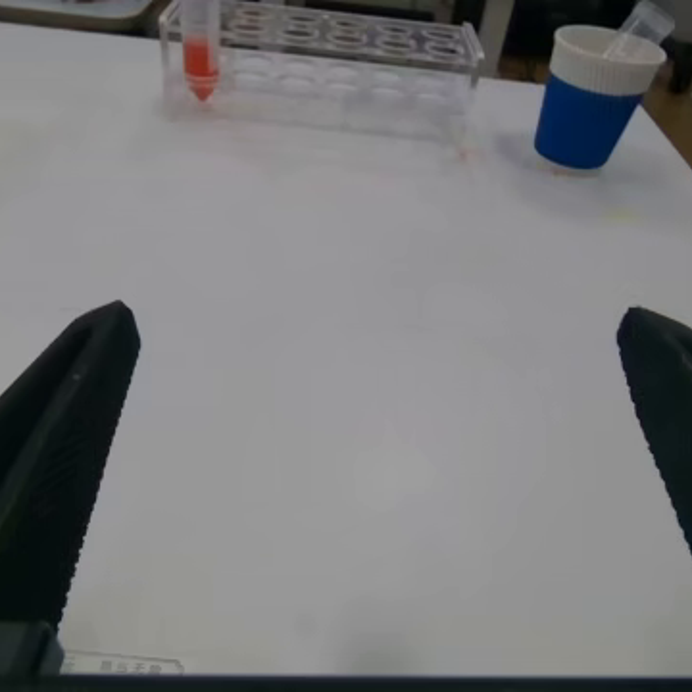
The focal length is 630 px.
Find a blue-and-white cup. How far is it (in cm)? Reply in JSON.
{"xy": [598, 83], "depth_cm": 43.2}
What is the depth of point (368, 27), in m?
0.506
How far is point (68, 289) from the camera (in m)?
0.341
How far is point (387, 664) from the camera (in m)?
0.218
